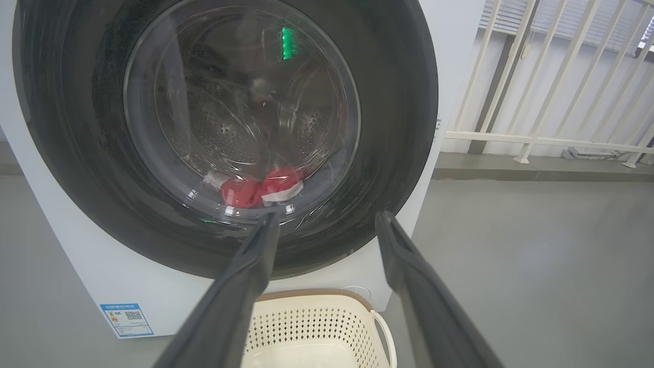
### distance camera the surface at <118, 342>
Approximately 501mm

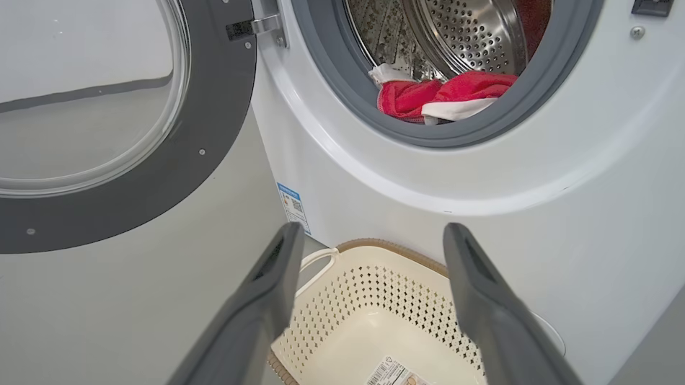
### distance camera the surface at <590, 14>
Approximately 235mm

